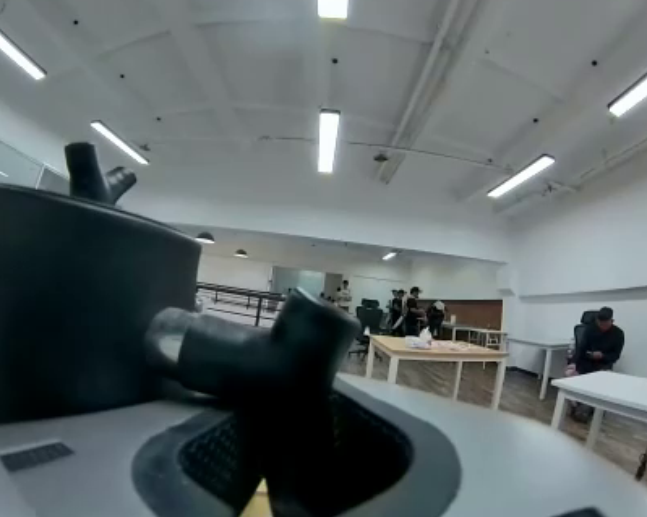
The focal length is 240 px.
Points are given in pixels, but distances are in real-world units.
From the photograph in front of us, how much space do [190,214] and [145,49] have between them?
10.827 ft

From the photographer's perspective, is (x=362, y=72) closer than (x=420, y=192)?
Yes

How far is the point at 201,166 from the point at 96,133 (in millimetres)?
2407

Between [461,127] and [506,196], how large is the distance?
7.471 ft

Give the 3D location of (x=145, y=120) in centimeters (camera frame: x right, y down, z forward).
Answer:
(-341.6, -271.4, 365.9)

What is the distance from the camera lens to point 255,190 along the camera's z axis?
16.047 ft

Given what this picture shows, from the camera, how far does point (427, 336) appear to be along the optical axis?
2353 mm

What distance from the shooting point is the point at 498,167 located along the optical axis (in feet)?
11.387

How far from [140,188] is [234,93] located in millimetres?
3660

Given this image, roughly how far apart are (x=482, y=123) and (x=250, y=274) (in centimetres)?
565.6

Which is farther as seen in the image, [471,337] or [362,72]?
[471,337]

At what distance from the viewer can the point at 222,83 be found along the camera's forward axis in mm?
2981

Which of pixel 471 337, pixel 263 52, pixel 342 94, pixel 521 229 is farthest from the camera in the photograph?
pixel 471 337

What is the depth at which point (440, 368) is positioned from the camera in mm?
4444

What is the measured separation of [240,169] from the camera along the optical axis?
4.945m

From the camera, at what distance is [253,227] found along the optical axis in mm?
4778

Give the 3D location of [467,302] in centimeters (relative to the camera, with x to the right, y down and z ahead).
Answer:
(378.7, 113.8, 597.6)

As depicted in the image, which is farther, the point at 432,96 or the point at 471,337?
the point at 471,337

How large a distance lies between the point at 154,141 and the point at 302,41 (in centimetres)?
365.6

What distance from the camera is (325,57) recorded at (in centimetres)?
249.2

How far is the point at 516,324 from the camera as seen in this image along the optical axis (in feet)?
14.377

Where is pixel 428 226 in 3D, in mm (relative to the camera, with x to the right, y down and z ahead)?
(2142, -651, 4805)

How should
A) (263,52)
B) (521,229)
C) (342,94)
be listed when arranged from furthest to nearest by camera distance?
(521,229), (342,94), (263,52)
